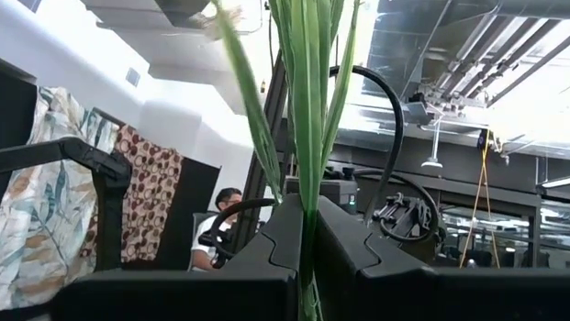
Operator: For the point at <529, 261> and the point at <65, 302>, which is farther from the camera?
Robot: point at <529, 261>
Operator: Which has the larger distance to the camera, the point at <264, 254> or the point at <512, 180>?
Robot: point at <512, 180>
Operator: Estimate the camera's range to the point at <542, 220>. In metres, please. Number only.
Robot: 4.08
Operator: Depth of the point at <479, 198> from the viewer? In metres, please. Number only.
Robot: 4.32
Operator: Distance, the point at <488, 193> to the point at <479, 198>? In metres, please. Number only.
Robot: 0.15
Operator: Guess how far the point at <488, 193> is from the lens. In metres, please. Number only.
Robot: 4.32
